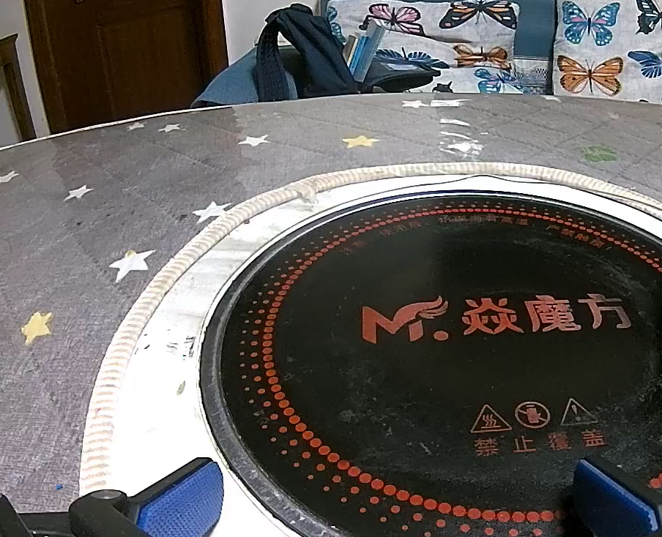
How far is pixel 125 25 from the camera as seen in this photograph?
2.07 m

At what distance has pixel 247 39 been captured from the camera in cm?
186.6

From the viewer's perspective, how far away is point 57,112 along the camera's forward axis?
2.03m

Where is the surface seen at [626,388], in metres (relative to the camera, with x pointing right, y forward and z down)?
(0.104, 0.168, 0.041)

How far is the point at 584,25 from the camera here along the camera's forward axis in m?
1.48

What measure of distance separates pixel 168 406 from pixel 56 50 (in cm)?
228.0

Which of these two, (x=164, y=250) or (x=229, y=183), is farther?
(x=229, y=183)

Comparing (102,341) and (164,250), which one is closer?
(102,341)

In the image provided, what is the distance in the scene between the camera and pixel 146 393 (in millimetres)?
189

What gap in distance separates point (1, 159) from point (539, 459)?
1.857ft

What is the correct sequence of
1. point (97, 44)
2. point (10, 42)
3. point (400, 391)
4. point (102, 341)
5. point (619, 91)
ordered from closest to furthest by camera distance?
point (400, 391), point (102, 341), point (619, 91), point (10, 42), point (97, 44)

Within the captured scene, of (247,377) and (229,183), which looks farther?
(229,183)

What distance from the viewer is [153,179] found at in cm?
35.9

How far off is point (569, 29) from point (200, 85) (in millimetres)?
1454

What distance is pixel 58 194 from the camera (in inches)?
14.38

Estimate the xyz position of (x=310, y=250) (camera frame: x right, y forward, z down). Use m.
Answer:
(-0.010, 0.264, -0.009)

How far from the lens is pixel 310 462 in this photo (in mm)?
158

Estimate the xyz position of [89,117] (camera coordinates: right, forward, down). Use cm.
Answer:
(-108.2, 219.3, -69.0)

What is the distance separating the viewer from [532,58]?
1.61 meters

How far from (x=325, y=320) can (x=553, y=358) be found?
0.296 ft

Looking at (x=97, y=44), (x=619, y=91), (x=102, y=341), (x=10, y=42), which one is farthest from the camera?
(x=97, y=44)

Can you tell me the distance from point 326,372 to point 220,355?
0.04m

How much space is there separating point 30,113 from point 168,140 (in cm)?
206.8
